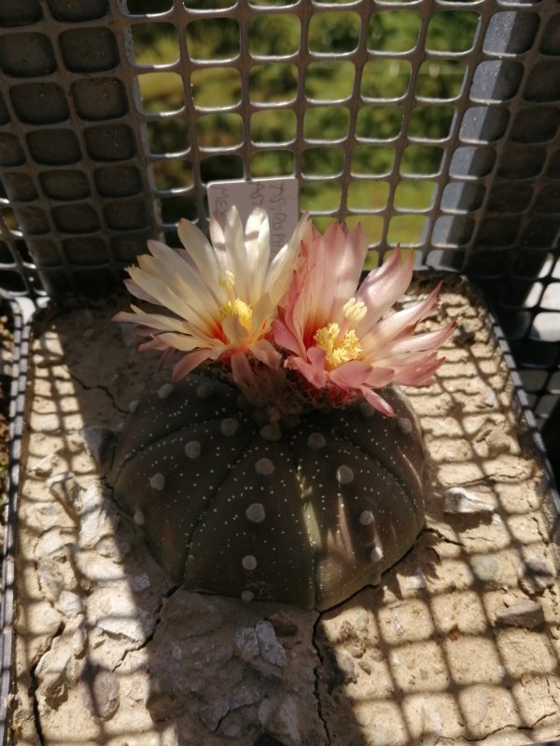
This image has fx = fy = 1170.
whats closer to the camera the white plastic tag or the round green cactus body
The round green cactus body
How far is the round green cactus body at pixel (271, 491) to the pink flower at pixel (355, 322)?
1.6 inches
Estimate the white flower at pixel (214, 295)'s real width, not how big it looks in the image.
1.7 inches
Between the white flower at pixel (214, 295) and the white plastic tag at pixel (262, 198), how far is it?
2.1 inches
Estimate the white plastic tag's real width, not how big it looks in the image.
0.7 inches
